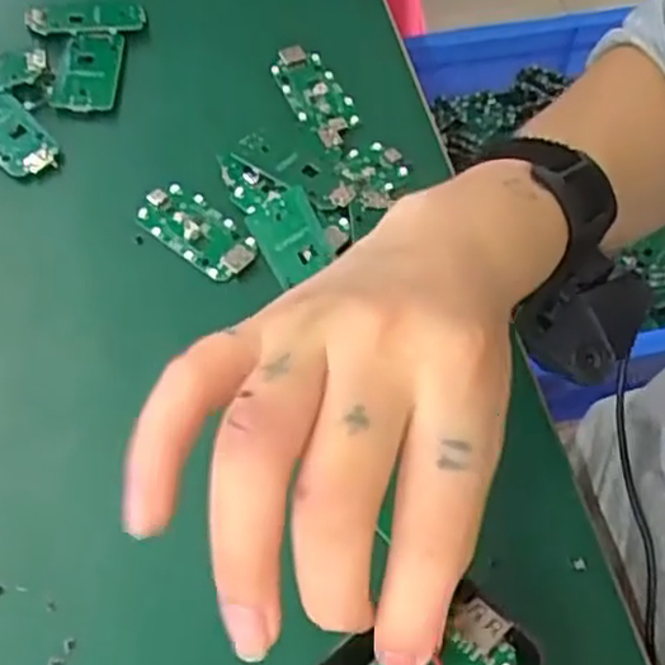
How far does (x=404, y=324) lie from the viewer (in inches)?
8.16

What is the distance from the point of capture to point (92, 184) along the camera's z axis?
1.415 ft

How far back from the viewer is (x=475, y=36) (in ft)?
2.775

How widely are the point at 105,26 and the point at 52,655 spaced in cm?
33.4

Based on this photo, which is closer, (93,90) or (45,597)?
(45,597)

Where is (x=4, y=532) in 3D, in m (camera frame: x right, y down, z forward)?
(-0.130, 0.080, 0.340)

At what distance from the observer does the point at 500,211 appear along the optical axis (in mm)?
291

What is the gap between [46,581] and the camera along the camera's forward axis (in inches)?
12.97

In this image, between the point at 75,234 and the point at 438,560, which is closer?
the point at 438,560

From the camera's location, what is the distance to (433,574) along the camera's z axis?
0.197 meters

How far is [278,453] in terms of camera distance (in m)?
0.183

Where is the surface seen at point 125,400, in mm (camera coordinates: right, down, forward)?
(-89, 29, 365)

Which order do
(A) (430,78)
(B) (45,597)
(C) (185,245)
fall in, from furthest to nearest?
(A) (430,78) > (C) (185,245) > (B) (45,597)

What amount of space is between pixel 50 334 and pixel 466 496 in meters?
0.245

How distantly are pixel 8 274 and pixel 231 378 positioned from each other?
23.0cm

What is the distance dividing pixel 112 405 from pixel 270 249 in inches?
4.15

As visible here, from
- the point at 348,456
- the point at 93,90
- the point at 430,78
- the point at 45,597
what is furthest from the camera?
the point at 430,78

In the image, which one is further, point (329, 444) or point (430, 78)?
point (430, 78)

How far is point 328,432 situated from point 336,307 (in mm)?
38

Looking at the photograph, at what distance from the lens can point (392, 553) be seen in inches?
7.80

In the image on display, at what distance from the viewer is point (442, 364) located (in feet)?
0.656

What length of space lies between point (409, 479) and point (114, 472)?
0.189 metres

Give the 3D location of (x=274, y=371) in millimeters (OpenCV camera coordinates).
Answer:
(-13, 9, 198)
